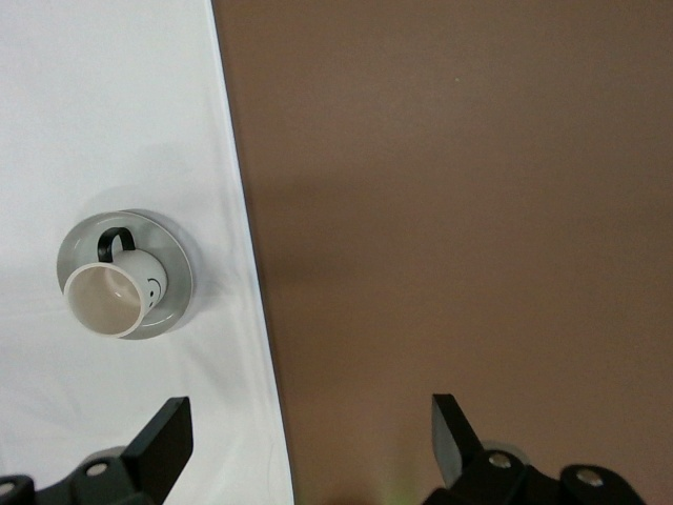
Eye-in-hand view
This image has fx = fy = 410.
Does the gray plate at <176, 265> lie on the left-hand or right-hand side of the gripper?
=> Left
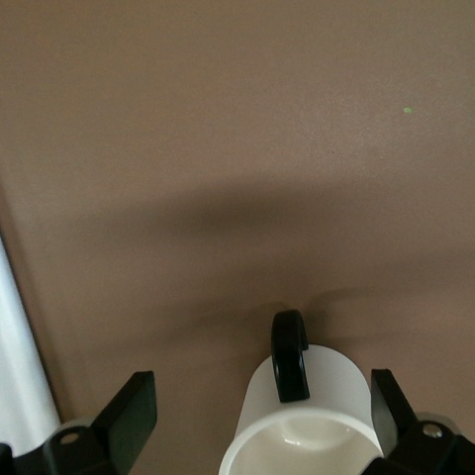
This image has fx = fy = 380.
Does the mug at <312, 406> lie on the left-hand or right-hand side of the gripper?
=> Right
